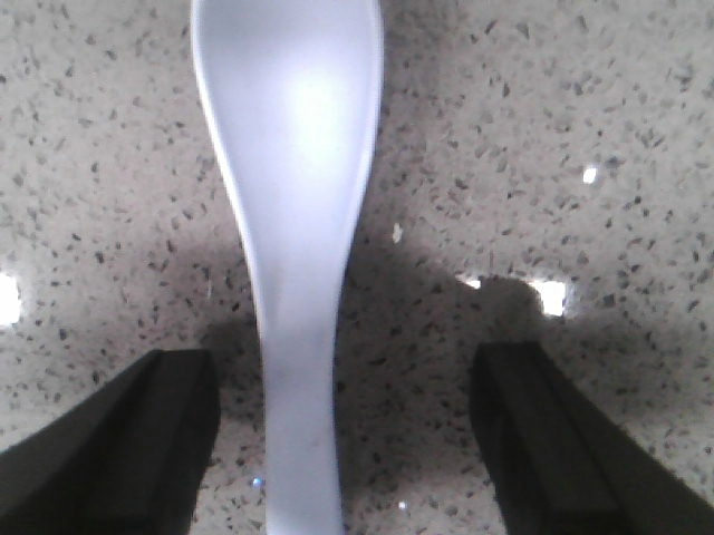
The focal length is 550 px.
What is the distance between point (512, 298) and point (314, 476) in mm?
62

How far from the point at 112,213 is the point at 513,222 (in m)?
0.098

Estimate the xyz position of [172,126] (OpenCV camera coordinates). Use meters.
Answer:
(-0.041, -0.029, 0.133)

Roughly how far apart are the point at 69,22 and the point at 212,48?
43mm

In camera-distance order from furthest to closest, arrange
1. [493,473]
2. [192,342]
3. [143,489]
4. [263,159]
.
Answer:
[192,342] → [263,159] → [493,473] → [143,489]

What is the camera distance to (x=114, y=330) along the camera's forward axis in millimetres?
142

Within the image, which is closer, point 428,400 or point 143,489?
point 143,489

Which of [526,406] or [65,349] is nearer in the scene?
[526,406]

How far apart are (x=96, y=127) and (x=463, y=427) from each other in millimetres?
116

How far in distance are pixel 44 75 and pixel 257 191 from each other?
6.3 centimetres

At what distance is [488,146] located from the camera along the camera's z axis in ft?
0.424

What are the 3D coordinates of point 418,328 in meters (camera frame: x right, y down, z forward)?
(0.019, 0.020, 0.136)

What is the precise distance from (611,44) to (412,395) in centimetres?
9.4

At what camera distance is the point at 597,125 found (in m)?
0.127

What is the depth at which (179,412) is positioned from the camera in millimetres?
92

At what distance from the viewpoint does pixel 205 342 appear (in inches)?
5.53

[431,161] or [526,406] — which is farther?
[431,161]

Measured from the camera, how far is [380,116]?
5.12 inches

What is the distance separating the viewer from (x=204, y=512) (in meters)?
0.146

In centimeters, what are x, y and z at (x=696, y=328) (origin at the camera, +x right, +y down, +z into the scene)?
(8.4, 2.0, 13.1)

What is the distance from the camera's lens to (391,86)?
0.129m

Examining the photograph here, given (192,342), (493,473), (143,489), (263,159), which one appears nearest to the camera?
(143,489)

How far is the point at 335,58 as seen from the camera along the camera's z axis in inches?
4.50
